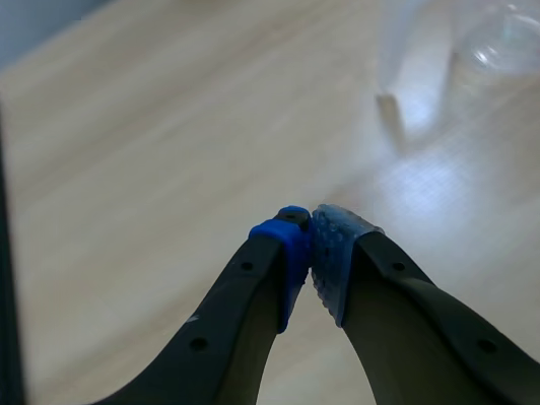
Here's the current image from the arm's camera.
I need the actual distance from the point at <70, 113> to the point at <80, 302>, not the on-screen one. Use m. about 0.209 m
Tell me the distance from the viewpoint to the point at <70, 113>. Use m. about 0.402 m
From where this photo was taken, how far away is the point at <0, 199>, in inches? about 14.0 in
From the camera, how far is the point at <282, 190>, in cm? about 28.4 cm
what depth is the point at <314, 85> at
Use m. about 0.325 m
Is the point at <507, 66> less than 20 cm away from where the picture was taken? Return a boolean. false
